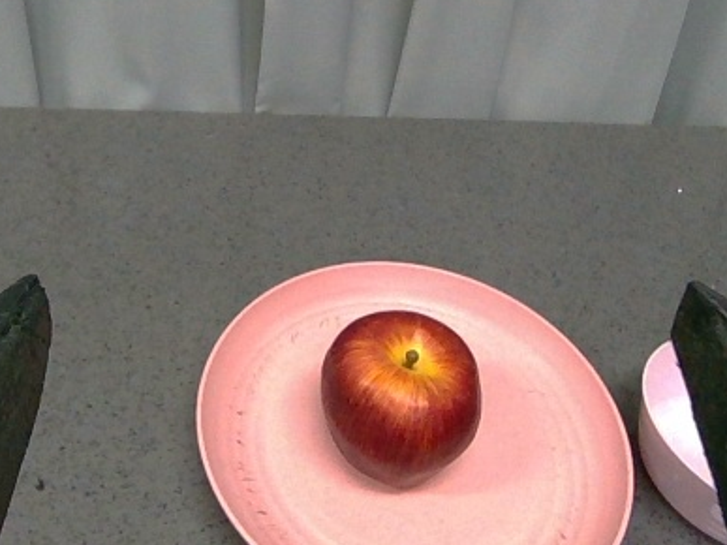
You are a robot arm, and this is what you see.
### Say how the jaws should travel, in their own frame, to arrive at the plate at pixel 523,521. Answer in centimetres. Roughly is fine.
right: 11, down: 27 and forward: 15

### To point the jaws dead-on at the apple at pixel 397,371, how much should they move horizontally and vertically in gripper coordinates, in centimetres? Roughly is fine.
right: 4 and down: 20

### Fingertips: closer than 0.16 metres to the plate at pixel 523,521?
no

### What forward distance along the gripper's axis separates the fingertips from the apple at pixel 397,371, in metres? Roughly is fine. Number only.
0.18

